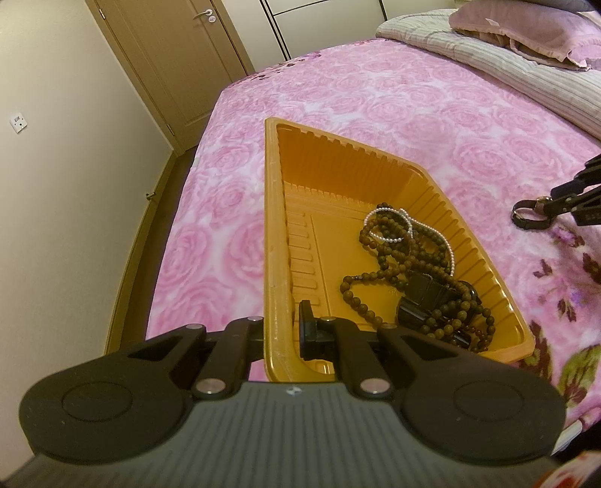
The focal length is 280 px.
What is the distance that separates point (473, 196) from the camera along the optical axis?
0.308 m

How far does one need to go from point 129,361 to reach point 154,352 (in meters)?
0.011

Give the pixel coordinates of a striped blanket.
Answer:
(526,75)

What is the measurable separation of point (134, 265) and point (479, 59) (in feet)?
5.747

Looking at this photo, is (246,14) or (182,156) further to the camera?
(182,156)

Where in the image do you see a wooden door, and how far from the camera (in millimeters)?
[180, 56], 1639 millimeters

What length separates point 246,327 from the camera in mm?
98

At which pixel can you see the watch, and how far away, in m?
(530, 216), 0.253 m

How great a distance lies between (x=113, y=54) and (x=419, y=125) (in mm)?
2217

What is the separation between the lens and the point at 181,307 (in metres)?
0.323

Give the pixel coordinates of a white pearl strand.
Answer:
(411, 229)

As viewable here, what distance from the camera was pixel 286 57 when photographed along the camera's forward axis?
179.9 centimetres

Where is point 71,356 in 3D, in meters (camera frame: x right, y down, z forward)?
(-0.900, 0.480, 0.792)

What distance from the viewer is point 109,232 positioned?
1250mm

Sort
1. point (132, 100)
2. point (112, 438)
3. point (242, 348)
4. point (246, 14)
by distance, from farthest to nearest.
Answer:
point (132, 100) > point (246, 14) > point (242, 348) > point (112, 438)

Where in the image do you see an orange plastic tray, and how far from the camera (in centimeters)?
(276, 233), 14.6 centimeters

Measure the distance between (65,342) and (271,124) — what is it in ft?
3.834

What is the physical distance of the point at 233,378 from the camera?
0.063 metres

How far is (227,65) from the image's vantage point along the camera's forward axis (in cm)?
177.0

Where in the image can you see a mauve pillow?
[526, 29]

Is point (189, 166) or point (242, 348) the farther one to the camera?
point (189, 166)

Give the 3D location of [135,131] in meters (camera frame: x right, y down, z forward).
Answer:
(-1.131, -0.758, 1.664)

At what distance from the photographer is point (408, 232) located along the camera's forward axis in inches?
10.43
